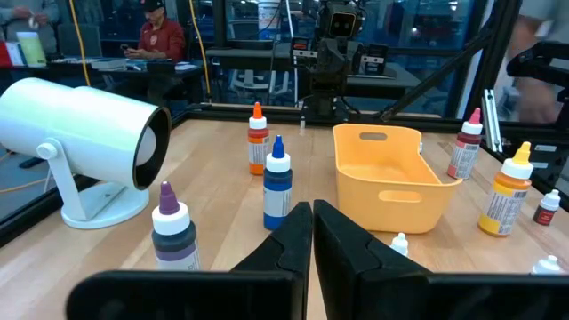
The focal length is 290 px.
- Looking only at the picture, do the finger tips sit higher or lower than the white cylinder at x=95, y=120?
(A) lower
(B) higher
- A
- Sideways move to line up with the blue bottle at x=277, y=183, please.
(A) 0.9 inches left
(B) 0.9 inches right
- A
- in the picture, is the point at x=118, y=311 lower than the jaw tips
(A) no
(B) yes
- B
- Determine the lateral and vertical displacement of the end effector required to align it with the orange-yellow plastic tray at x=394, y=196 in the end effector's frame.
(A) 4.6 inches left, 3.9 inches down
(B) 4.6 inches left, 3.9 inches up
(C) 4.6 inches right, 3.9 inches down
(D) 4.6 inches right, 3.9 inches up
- C
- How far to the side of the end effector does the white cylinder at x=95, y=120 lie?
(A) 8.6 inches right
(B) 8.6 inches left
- B
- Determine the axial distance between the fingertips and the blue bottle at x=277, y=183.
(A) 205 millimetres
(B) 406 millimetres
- A
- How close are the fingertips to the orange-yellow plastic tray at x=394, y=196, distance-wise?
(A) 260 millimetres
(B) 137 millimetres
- A
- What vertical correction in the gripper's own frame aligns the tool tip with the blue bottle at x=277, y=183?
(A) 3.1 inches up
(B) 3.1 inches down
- B
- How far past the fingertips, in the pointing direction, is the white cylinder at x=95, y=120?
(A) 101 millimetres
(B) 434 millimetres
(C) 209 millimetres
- C
